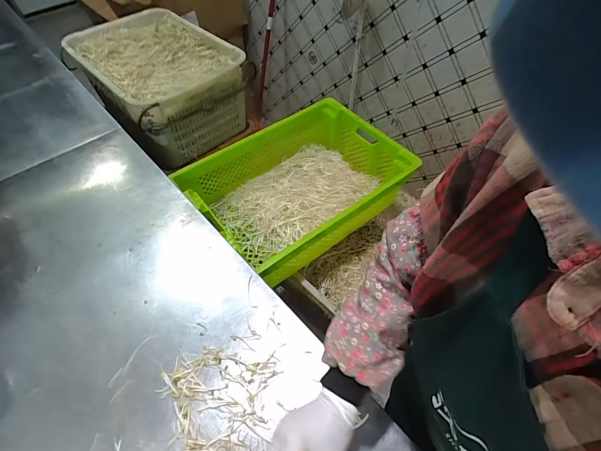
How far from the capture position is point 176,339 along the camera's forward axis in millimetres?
592

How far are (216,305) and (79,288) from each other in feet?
0.90

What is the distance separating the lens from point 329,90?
1708mm

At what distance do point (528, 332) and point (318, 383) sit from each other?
1.223 feet

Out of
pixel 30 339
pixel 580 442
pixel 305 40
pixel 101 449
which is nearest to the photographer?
pixel 580 442

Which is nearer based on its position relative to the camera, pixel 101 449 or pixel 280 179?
pixel 101 449

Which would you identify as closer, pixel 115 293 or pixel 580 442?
pixel 580 442

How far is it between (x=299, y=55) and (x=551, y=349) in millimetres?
1686

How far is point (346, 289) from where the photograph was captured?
3.174ft

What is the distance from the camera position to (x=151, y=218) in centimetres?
74.8

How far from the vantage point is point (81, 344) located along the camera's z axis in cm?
58.6

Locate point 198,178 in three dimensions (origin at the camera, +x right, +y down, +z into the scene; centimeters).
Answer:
(-30.0, -13.9, 97.5)

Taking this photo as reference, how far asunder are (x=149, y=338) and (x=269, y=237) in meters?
0.46

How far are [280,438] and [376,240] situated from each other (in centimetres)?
83.4

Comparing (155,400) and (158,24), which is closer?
(155,400)

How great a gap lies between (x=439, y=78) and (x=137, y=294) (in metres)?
1.28

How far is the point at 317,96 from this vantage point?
181.9 cm

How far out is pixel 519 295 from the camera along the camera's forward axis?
0.25 metres

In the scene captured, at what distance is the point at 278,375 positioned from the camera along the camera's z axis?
1.806ft

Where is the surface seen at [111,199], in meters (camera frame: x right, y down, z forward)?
(-0.442, -0.061, 0.774)

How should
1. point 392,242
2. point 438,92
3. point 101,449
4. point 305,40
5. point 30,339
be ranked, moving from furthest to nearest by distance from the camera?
point 305,40 > point 438,92 > point 30,339 > point 101,449 > point 392,242

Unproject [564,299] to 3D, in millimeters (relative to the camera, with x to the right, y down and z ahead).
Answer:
(156, 43, 196)

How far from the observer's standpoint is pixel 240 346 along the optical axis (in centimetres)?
58.0
